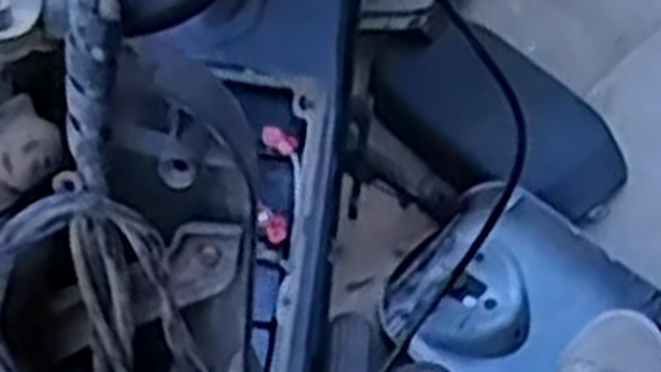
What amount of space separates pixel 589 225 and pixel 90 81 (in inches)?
36.23

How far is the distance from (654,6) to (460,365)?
509mm

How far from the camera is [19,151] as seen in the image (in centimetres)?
40.4

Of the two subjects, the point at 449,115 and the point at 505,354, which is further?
the point at 449,115

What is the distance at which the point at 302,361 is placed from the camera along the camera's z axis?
0.852 m

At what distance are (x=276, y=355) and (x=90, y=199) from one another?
0.497 metres

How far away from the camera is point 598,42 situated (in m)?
1.359

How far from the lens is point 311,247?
3.031ft

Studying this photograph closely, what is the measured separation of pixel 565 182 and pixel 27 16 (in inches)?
36.44

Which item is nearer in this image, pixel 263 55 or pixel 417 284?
pixel 263 55

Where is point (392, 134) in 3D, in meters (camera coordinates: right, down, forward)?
(0.065, -0.054, 1.292)

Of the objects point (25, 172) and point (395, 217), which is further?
point (395, 217)

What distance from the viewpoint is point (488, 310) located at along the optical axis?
1.090 meters

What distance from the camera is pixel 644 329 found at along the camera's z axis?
2.988ft

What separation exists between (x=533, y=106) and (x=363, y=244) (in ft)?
0.736

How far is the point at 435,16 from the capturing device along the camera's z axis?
130.0 centimetres

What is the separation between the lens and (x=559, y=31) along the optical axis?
1.374 metres

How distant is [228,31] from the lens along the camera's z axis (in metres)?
0.977

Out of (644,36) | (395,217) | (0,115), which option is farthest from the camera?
(644,36)

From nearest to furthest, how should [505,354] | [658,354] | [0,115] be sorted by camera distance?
1. [0,115]
2. [658,354]
3. [505,354]

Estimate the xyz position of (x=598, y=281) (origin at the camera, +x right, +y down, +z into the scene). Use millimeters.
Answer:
(239, 85, 1089)

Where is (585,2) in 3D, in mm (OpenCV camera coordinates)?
(285, -205, 1378)

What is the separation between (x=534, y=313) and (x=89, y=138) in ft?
2.550
